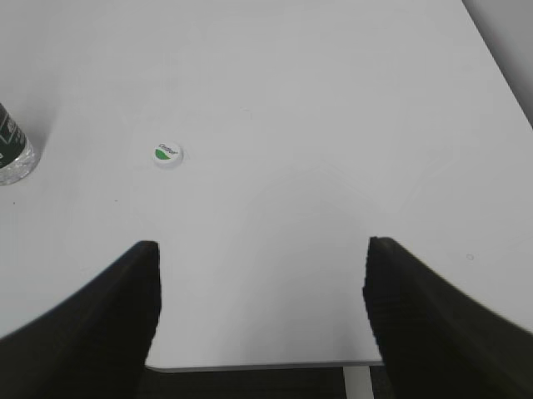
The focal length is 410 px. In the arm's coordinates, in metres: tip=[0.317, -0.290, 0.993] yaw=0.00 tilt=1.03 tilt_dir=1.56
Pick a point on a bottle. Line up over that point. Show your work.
Bottle: at (19, 158)
Going straight down, the gripper lands at: (252, 393)
Error right in the picture ≈ -0.232 m
Error up in the picture ≈ 0.210 m
Picture right, in the arm's axes = (cos(yaw), sin(yaw)) = (cos(0.00), sin(0.00)) = (1.000, 0.000)
Picture up, in the arm's axes = (-sin(yaw), cos(yaw)) = (0.000, 1.000)
Move = error right × picture right + error up × picture up = -0.232 × (1.000, 0.000) + 0.210 × (0.000, 1.000) = (-0.232, 0.210) m
Goal = tip + move = (0.317, -0.290) + (-0.232, 0.210) = (0.085, -0.080) m
Distance to move = √((-0.232)² + 0.210²) = 0.313 m
Lined up already (within 0.02 m)? 0.313 ≥ 0.02, so no
